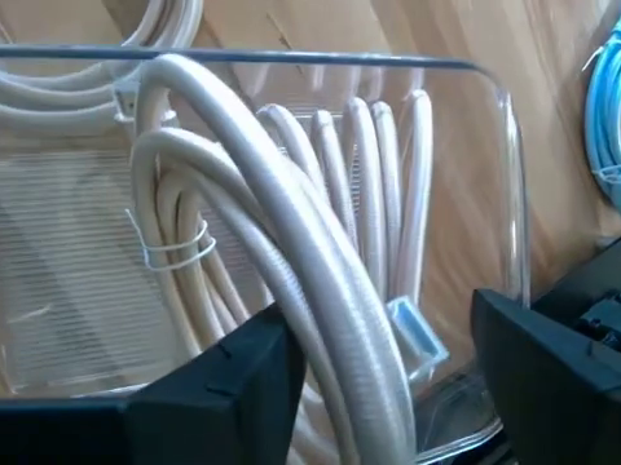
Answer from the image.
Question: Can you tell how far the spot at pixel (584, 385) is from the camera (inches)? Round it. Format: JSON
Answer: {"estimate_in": 2}

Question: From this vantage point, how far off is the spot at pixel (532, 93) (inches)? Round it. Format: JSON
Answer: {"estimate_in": 11}

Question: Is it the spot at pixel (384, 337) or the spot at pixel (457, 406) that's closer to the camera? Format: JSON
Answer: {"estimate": "spot at pixel (384, 337)"}

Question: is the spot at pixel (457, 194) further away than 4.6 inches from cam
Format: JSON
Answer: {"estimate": true}

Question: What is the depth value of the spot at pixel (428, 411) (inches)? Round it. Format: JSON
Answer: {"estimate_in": 11}

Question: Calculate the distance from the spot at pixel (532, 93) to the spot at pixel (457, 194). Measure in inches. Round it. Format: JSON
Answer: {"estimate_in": 4}

